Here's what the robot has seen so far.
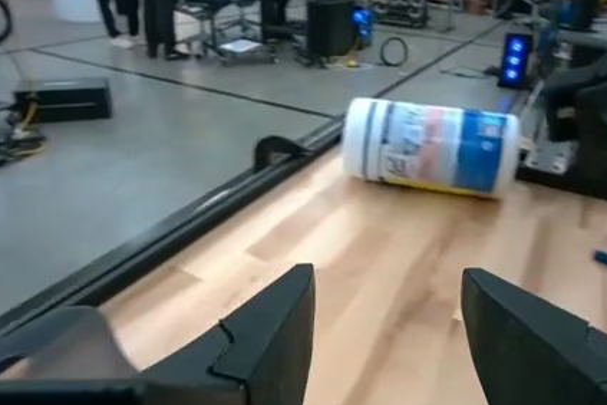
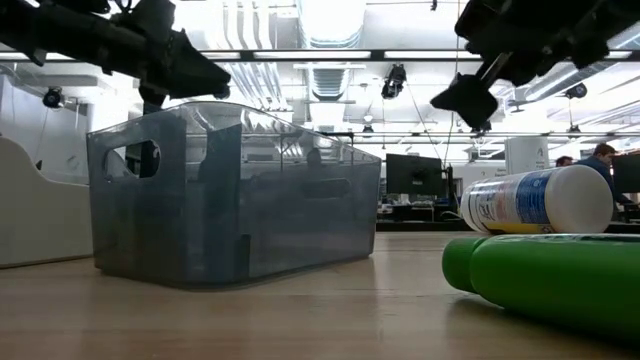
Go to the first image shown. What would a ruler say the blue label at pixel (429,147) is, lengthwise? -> Approximately 14.1 cm.
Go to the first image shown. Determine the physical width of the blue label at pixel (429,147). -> Probably around 9.9 cm.
